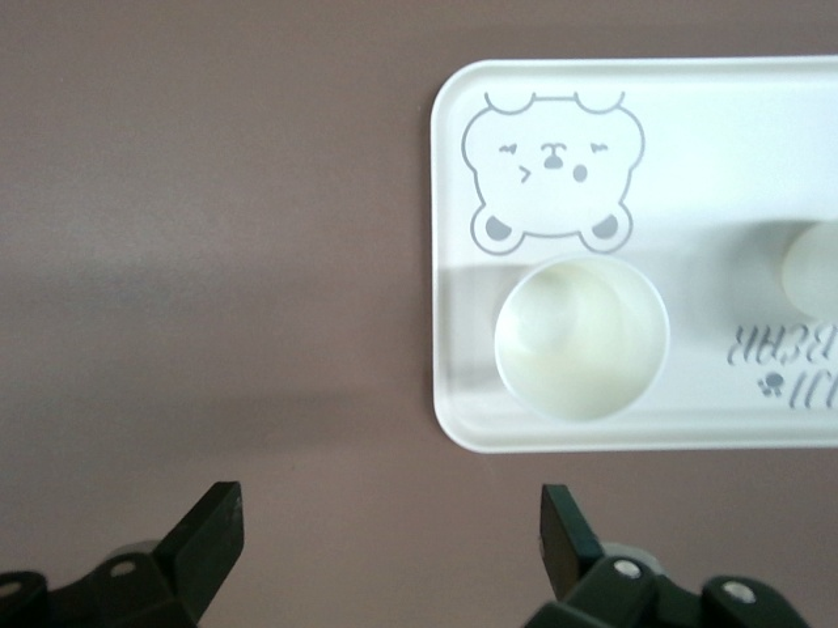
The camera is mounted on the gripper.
If the gripper slid straight sideways into the white cup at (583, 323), which side of the white cup, as the camera sees it, would not take the hit, right or left?
A. right
B. left
A
Someone who gets it right says the white cup is on which side of the gripper in the camera view, left or right?
A. right
B. left
A
